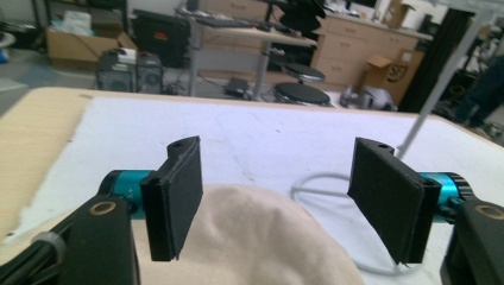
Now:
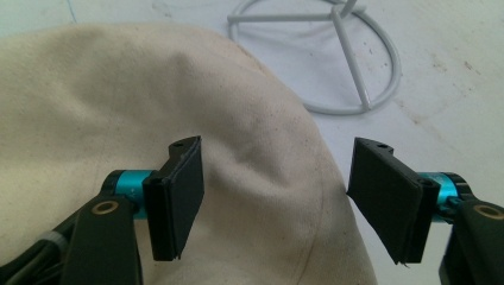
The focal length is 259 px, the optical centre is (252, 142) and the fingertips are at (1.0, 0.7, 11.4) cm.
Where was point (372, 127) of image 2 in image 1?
out of view
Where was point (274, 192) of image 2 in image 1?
out of view
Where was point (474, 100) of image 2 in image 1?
out of view
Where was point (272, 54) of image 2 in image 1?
[322, 217]
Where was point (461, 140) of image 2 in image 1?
out of view
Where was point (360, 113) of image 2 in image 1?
[394, 275]
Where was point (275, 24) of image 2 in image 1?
[324, 196]
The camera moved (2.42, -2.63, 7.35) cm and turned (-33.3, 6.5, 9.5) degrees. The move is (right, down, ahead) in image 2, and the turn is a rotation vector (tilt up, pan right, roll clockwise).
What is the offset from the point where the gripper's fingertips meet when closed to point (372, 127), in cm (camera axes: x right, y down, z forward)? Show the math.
In image 1: out of view, so can't triangulate
Depth ≈ 17.3 cm
Right of the camera = (x - centre x) · depth / focal length = (372 - 252) · 17.3 / 259 = 8.0 cm
Down from the camera = (y - centre y) · depth / focal length = (127 - 142) · 17.3 / 259 = -1.0 cm
From the fingertips = (right, down, depth) - fingertips = (8.0, -1.0, 17.3) - (1.0, 0.7, 11.4) = (7.0, -1.7, 5.9) cm
Between the fingers? no
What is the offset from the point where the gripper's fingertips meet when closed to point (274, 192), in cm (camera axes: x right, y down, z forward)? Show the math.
In image 1: out of view, so can't triangulate
Depth ≈ 8.8 cm
Right of the camera = (x - centre x) · depth / focal length = (274 - 252) · 8.8 / 259 = 0.7 cm
Down from the camera = (y - centre y) · depth / focal length = (192 - 142) · 8.8 / 259 = 1.7 cm
From the fingertips = (right, down, depth) - fingertips = (0.7, 1.7, 8.8) - (1.0, 0.7, 11.4) = (-0.3, 1.0, -2.6) cm
Between the fingers? maybe
